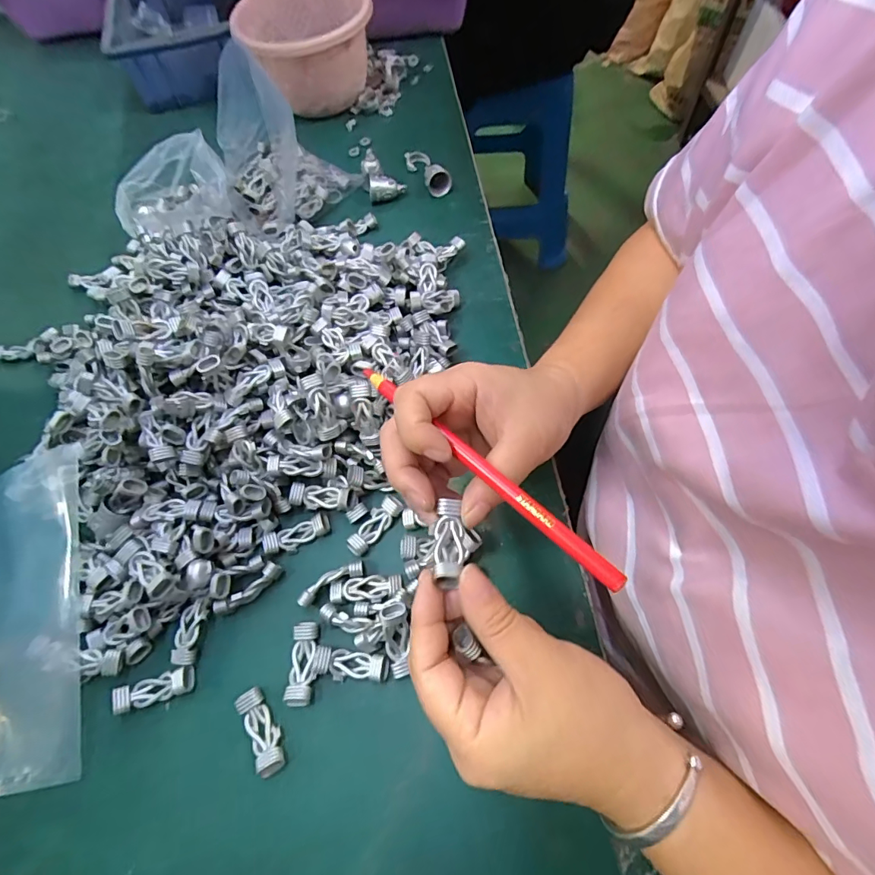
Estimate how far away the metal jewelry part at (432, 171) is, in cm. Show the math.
Endpoints: (407, 151), (446, 195)
Actual size ≈ 6.3 cm
Size in the image = √((446 − 407)² + (195 − 151)²) = 59 px
Focal length ≈ 470 px
Distance from the camera = focal length × actual size / size in the image = 470 × 6.3 / 59 = 50.2 cm
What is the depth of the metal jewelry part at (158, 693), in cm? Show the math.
Endpoints: (111, 705), (195, 677)
Actual size ≈ 5.4 cm
Size in the image = √((195 − 111)² + (705 − 677)²) = 89 px
Distance from the camera = focal length × actual size / size in the image = 470 × 5.4 / 89 = 28.5 cm
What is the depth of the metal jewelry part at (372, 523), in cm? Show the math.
Endpoints: (398, 499), (352, 553)
Actual size ≈ 4.9 cm
Size in the image = √((398 − 352)² + (553 − 499)²) = 71 px
Distance from the camera = focal length × actual size / size in the image = 470 × 4.9 / 71 = 32.4 cm
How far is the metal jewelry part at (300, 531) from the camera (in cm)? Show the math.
Endpoints: (263, 549), (329, 522)
Actual size ≈ 5.0 cm
Size in the image = √((329 − 263)² + (549 − 522)²) = 71 px
Distance from the camera = focal length × actual size / size in the image = 470 × 5.0 / 71 = 33.1 cm
